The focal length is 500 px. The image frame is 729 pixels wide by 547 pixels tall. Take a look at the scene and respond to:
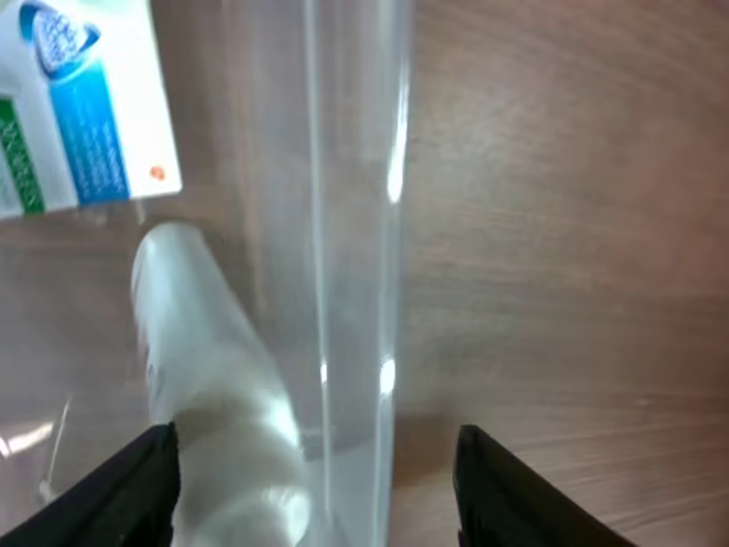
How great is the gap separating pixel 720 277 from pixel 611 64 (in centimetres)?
20.8

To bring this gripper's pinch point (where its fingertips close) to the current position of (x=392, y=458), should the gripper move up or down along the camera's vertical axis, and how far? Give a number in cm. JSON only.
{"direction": "down", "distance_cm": 7.6}

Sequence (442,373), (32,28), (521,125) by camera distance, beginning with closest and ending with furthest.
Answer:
(32,28), (521,125), (442,373)

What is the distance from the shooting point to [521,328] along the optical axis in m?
0.294

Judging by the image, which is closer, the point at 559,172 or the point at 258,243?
the point at 258,243

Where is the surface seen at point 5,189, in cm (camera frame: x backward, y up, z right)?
(-11.9, 2.2, -9.3)

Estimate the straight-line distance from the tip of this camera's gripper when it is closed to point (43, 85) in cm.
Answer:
10.7

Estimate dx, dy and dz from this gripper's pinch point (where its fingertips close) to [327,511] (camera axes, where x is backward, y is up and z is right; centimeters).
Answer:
(-19.8, -10.8, -1.3)

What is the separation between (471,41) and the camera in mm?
200

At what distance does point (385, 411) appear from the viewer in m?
0.275

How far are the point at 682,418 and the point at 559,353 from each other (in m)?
0.204

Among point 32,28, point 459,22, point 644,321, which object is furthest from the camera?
point 644,321

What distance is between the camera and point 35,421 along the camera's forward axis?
0.188 m

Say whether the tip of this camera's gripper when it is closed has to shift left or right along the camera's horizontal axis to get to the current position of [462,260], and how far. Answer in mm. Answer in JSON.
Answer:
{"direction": "right", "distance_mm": 58}

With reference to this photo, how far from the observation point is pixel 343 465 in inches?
11.05

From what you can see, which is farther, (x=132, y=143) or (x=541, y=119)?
(x=541, y=119)

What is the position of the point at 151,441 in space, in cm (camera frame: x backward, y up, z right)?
(-8.1, -2.9, -3.6)

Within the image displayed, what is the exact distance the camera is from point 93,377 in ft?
0.624

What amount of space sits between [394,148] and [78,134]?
0.400 ft

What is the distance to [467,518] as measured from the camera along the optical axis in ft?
0.294

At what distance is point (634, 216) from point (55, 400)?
307mm

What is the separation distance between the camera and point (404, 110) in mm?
201

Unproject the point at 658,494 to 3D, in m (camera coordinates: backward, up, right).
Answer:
(-0.497, -0.213, 0.282)

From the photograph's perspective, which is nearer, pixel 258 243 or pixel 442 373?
pixel 258 243

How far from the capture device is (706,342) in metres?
0.397

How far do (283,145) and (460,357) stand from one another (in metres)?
0.161

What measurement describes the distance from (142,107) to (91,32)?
0.067 feet
